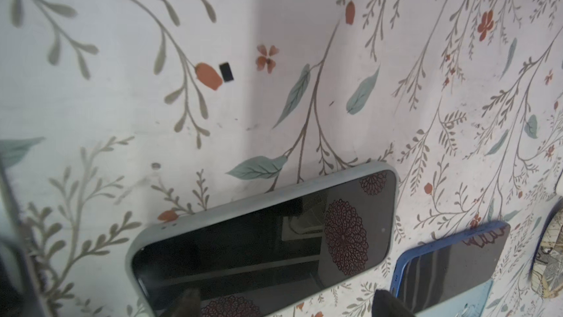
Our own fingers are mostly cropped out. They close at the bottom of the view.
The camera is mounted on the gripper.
In the plane at right angles to the fingers, the tool must move to align with the phone @ (269, 248) by 0.3 inches to the left and 0.2 inches up.
The distance between the lens and the phone @ (269, 248) is 4.6 inches.
